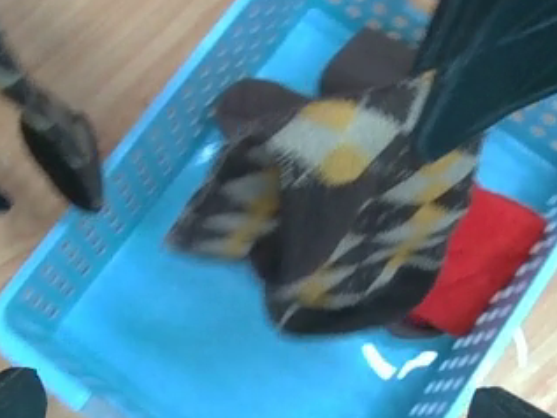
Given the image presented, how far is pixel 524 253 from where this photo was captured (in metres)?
0.402

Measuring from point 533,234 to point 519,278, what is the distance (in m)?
0.025

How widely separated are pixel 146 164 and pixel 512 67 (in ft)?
0.791

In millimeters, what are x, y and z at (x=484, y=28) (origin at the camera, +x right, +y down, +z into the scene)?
(52, -45, 199)

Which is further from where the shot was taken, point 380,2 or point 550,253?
point 380,2

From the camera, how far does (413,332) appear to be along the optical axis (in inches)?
16.07

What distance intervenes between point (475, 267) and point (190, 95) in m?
0.175

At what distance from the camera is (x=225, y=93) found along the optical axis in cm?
45.1

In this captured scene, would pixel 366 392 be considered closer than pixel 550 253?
No

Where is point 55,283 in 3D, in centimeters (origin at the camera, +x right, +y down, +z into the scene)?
(-11.7, 3.9, 39.0)

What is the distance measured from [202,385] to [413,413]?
0.119m

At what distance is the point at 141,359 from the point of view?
42.8cm

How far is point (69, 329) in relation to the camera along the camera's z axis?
0.430 m

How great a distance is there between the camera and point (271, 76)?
19.03 inches

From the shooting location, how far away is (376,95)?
20.6 cm

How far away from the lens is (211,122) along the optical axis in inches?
17.88

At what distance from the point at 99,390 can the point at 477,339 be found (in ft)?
0.632

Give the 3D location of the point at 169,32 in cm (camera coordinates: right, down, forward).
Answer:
(-7.0, -11.1, 49.5)

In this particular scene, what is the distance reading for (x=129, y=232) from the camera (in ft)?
1.456
